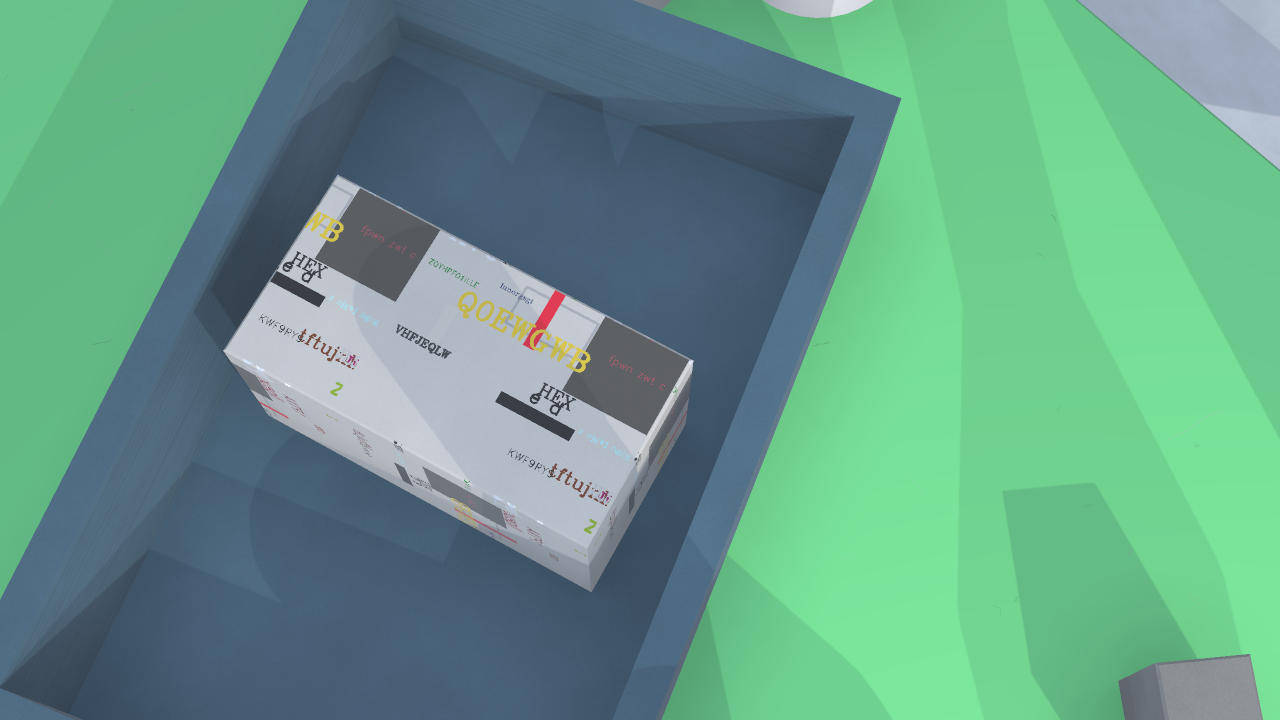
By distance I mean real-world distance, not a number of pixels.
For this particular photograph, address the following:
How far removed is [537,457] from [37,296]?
0.724ft

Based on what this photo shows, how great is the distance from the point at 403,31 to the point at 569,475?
0.214 meters

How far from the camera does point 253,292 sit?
0.634 metres

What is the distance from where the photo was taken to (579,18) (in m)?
0.615

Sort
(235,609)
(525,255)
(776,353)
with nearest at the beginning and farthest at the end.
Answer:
(776,353)
(235,609)
(525,255)

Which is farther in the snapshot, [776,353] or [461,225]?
[461,225]

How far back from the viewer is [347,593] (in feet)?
2.052

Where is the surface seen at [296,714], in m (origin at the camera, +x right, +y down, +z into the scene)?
(-0.117, 0.121, 0.613)

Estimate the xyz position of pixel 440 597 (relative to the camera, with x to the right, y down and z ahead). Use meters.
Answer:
(-0.069, 0.083, 0.625)

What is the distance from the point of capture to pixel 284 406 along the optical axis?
60.7 centimetres

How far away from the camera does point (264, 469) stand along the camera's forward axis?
638 mm

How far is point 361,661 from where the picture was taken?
61.9 centimetres

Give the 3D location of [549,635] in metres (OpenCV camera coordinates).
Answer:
(-0.031, 0.095, 0.622)

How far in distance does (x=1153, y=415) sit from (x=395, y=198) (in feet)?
0.947

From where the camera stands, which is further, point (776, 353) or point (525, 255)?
point (525, 255)

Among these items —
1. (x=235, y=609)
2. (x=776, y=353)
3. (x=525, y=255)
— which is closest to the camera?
(x=776, y=353)

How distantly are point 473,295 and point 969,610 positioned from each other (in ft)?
0.679

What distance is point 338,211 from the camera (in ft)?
1.917

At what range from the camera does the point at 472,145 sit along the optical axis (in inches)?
26.63

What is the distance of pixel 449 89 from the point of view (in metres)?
0.683

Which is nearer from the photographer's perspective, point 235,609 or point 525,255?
point 235,609

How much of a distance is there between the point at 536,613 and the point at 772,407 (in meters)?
0.119

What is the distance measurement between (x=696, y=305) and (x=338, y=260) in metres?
0.142
